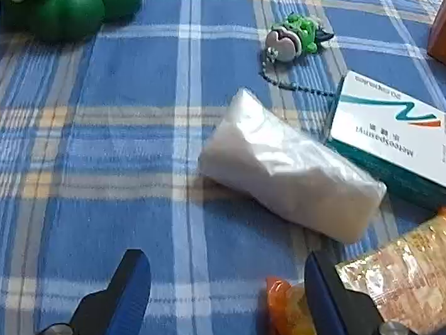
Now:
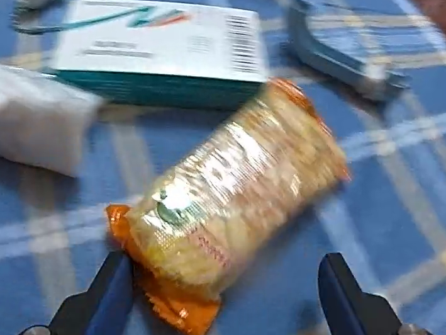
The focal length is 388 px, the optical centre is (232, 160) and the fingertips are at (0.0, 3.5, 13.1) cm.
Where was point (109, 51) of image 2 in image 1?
[378, 136]
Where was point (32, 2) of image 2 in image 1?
[281, 54]
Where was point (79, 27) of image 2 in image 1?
[348, 102]
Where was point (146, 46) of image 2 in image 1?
[407, 142]
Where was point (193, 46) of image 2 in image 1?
[443, 156]
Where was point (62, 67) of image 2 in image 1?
[336, 137]
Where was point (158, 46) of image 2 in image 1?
[417, 145]
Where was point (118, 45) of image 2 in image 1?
[386, 133]
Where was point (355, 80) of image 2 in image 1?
out of view
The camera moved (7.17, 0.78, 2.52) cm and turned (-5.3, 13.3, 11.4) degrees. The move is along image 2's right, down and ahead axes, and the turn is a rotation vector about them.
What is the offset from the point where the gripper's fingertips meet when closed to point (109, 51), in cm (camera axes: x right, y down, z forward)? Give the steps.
In image 1: (378, 136)
Lens distortion: too large to triangulate
Estimated depth ≈ 14.6 cm
Right of the camera ≈ -4.9 cm
Down from the camera ≈ -4.4 cm
From the fingertips = (right, down, depth) − fingertips = (-4.9, -4.4, 14.6) − (0.0, 3.5, 13.1) = (-4.9, -7.9, 1.5) cm
Would closing now pinch that exact spot? no
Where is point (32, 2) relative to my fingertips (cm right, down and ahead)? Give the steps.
In image 1: (281, 54)
Lens distortion: too large to triangulate
Estimated depth ≈ 17.1 cm
Right of the camera ≈ -10.5 cm
Down from the camera ≈ -8.3 cm
From the fingertips = (right, down, depth) − fingertips = (-10.5, -8.3, 17.1) − (0.0, 3.5, 13.1) = (-10.5, -11.8, 4.0) cm
Would closing now pinch that exact spot? no
